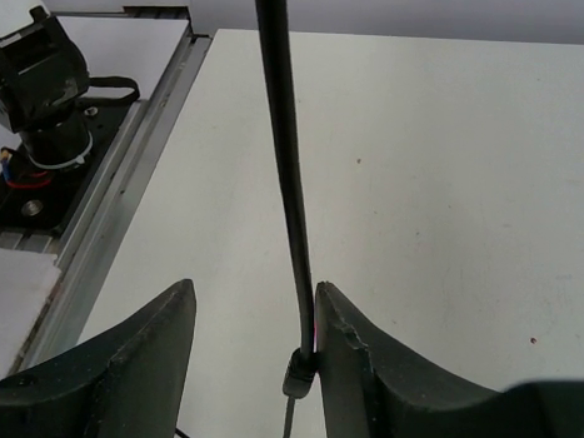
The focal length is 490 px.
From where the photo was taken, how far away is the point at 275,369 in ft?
1.182

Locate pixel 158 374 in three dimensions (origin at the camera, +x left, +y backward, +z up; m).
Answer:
(0.029, -0.104, -0.034)

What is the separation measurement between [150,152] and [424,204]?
0.984ft

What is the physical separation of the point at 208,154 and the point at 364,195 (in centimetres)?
17.1

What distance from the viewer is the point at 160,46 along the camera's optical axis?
2.182 ft

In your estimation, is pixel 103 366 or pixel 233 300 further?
pixel 233 300

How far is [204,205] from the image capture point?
0.471 metres

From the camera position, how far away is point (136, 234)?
44.8 centimetres

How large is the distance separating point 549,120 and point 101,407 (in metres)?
0.582

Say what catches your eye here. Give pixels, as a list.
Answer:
- cord (286, 158)

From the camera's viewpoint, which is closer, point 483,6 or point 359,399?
point 359,399

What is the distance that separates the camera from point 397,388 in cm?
7.1

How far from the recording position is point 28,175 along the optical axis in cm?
48.4

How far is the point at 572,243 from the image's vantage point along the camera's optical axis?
17.07 inches

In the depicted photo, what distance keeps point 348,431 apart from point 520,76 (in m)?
0.611

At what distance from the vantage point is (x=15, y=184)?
46.4 centimetres

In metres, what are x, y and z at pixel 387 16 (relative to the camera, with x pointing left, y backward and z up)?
(-0.129, -0.682, 0.275)

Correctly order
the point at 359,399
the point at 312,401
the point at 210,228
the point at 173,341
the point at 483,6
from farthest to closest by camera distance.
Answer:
the point at 483,6 > the point at 210,228 > the point at 312,401 > the point at 173,341 > the point at 359,399
